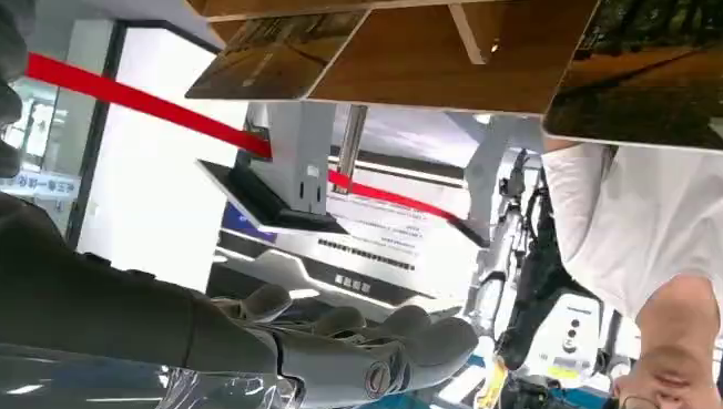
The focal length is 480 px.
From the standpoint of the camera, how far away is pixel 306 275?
812.4 centimetres

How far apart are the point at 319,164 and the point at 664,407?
1.020m

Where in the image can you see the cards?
(689,65)

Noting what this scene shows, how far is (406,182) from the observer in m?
7.802

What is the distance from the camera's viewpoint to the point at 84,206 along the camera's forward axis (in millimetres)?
3328

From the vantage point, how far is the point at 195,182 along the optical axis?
3739 millimetres

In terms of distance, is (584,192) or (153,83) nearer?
(584,192)

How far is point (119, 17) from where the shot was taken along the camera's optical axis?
331.5 centimetres

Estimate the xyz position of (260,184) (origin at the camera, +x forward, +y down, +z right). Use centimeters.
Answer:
(138.6, -5.8, -29.6)

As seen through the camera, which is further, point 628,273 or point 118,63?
point 118,63

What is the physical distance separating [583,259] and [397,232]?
6.862 m

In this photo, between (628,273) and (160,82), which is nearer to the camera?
(628,273)

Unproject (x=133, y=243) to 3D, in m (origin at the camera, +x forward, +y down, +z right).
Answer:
(3.319, 0.273, -1.606)

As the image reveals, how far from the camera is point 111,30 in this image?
3.383 meters

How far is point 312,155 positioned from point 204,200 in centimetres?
265.8

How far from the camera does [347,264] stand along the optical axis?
26.151 feet

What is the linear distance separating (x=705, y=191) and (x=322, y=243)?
24.229 ft

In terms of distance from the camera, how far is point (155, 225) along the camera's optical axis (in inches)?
136.23
